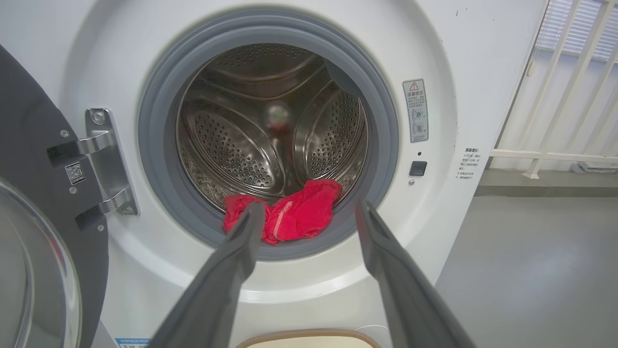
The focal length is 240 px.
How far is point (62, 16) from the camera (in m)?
0.198
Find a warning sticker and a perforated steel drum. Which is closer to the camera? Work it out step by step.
Warning sticker: pixel (415, 110), depth ≈ 29.7 cm
Perforated steel drum: pixel (231, 145), depth ≈ 65.9 cm
Depths: 29.7 < 65.9
Closer: warning sticker
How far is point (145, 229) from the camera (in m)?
0.326
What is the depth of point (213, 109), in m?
0.612
